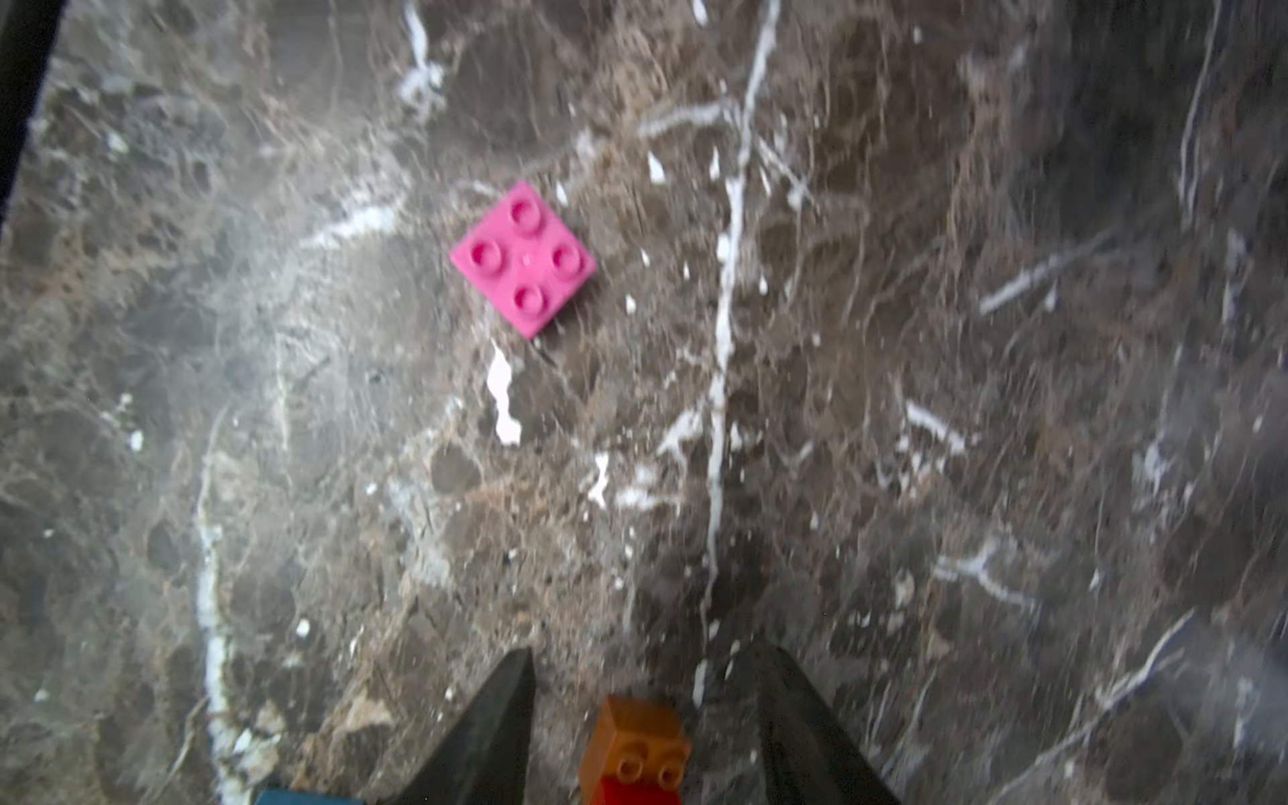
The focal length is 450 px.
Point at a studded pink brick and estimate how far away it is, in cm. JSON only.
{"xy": [524, 257], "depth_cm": 13.6}
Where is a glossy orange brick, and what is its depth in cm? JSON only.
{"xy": [638, 739], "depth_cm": 16.4}
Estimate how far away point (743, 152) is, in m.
0.169
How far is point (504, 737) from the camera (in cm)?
7.6
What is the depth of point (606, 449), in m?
0.169
